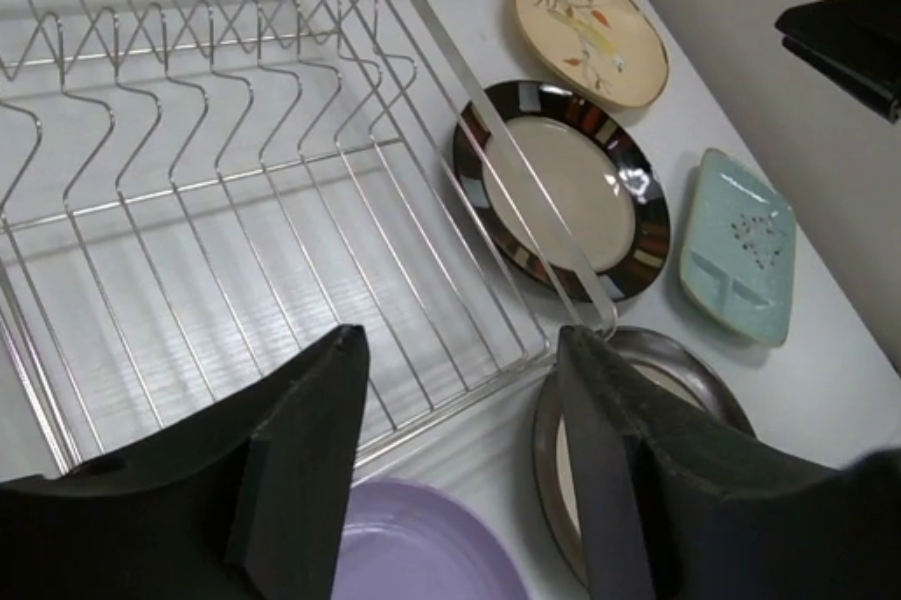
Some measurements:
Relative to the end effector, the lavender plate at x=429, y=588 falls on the left.
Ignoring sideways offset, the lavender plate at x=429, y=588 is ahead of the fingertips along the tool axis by two centimetres.
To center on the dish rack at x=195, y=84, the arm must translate left.
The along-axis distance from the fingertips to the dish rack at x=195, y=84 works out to thirty-two centimetres.
